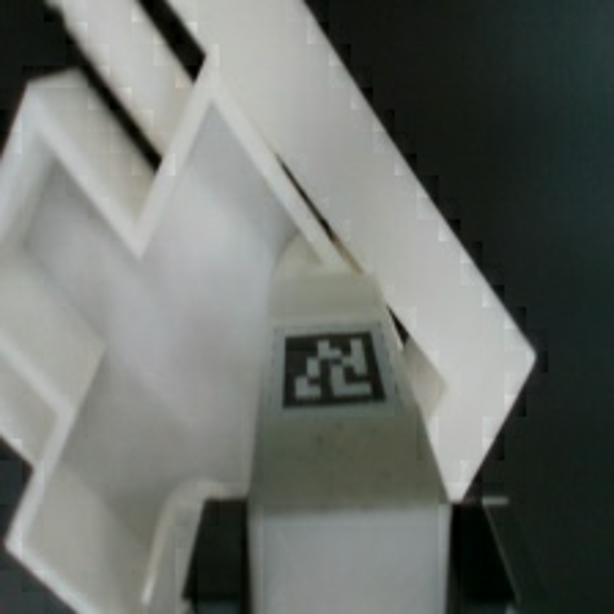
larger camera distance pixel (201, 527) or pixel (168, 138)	pixel (168, 138)
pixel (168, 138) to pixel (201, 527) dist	73 millimeters
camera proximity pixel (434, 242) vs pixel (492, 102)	pixel (434, 242)
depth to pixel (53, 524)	144 millimeters
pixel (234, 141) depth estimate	141 millimeters
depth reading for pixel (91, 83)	135 millimeters
